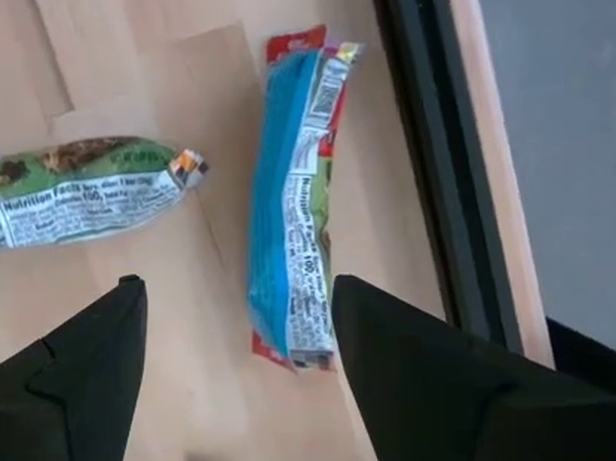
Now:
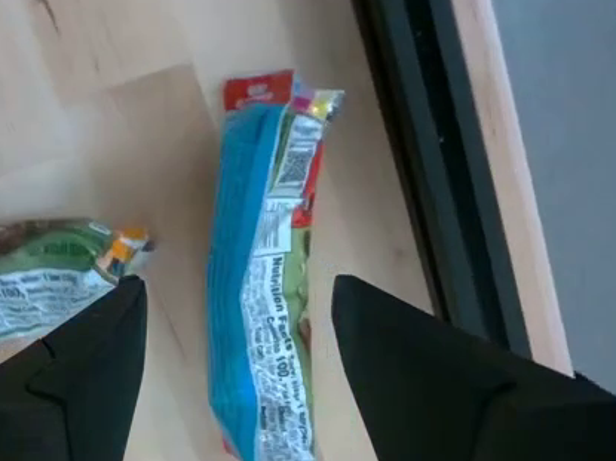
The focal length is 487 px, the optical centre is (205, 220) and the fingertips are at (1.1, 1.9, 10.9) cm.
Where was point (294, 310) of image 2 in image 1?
[317, 223]
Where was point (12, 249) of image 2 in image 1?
[97, 157]
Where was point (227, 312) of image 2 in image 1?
[266, 218]
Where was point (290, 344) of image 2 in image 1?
[315, 247]
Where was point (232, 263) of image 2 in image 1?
[272, 179]
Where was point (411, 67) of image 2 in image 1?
[416, 32]
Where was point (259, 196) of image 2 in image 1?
[297, 121]
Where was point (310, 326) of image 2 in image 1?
[330, 239]
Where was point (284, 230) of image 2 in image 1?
[312, 155]
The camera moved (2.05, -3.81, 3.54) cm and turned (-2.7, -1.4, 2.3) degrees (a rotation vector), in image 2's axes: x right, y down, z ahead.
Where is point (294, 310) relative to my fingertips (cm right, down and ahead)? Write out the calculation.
Match in image 1: (317, 223)
Lens distortion: small
Corrected for the turn = (317, 223) rotated by (2.7, 1.4, -2.3) degrees = (329, 195)
Disparity in y = 195 - 310 = -115 px
Pixels from centre = 195 - 220 = -25 px
Depth = (focal length * move down - pixels from centre * move ahead) / disparity = (487 * (-3.81) - (-25) * 3.54) / (-115) = (-1855.47 - (-88.5)) / (-115) = -1766.97 / (-115) = 15.4 cm
Right of the camera = (x - centre x) * depth / focal length = (294 - 205) * 15.4 / 487 = 2.8 cm
Down from the camera = (y - centre y) * depth / focal length = (310 - 220) * 15.4 / 487 = 2.8 cm
From the fingertips = (right, down, depth) - fingertips = (2.8, 2.8, 15.4) - (1.1, 1.9, 10.9) = (1.7, 0.9, 4.5) cm
Is that point where the fingertips would close? no
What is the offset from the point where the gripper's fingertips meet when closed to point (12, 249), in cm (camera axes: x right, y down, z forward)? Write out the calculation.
Match in image 1: (97, 157)
Lens distortion: small
Corrected for the turn = (97, 157) rotated by (2.7, 1.4, -2.3) degrees = (106, 138)
Disparity in y = 138 - 249 = -111 px
Pixels from centre = 138 - 220 = -82 px
Depth = (focal length * move down - pixels from centre * move ahead) / disparity = (487 * (-3.81) - (-82) * 3.54) / (-111) = (-1855.47 - (-290.28)) / (-111) = -1565.19 / (-111) = 14.1 cm
Right of the camera = (x - centre x) * depth / focal length = (12 - 205) * 14.1 / 487 = -5.6 cm
Down from the camera = (y - centre y) * depth / focal length = (249 - 220) * 14.1 / 487 = 0.8 cm
From the fingertips = (right, down, depth) - fingertips = (-5.6, 0.8, 14.1) - (1.1, 1.9, 10.9) = (-6.7, -1.1, 3.2) cm
Is that point where the fingertips would close? no
